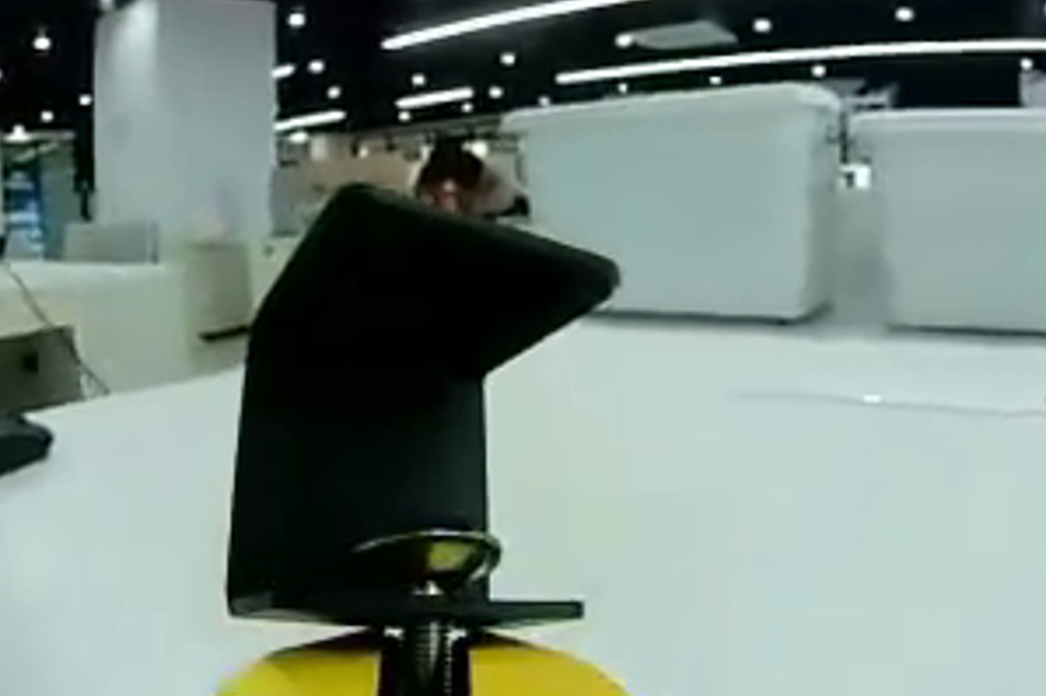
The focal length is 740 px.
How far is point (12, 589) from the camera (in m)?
0.26
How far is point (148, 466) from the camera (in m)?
0.44
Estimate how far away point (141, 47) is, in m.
4.62
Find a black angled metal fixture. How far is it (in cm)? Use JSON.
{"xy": [376, 410], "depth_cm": 12.7}
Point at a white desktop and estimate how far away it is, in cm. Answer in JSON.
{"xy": [967, 589], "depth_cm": 21.7}
